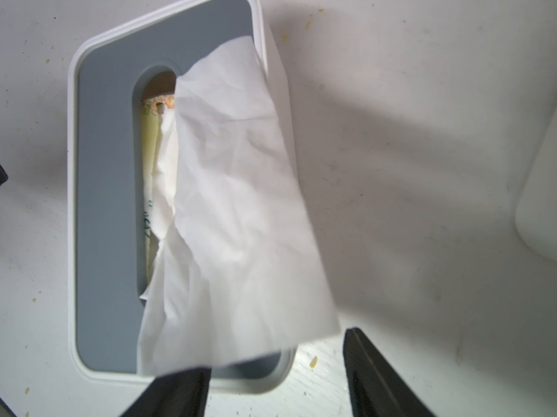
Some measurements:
[request] I need to know which of the tissue box at <103, 180> and the spot at pixel <27, 313> is farther from the camera. Tell me briefly.
[reply] The farther one is the spot at pixel <27, 313>.
[request] Where along the depth axis is the spot at pixel <331, 346>, counting from the camera? Tell me briefly.
[reply] Roughly 149 mm from the viewpoint.
[request] Range to the spot at pixel <20, 252>? Tell me briefly.
[reply] 223 mm.
[request] How far into the scene is the spot at pixel <157, 239>, counting from the camera? Tell me briefly.
[reply] Its depth is about 125 mm.
[request] What's the depth to the spot at pixel <203, 61>? Tell me briefly.
[reply] About 114 mm.
[request] Depth of the spot at pixel <34, 288> minus depth of the spot at pixel <549, 347>? Tell me briefly.
[reply] It's 92 mm farther away.
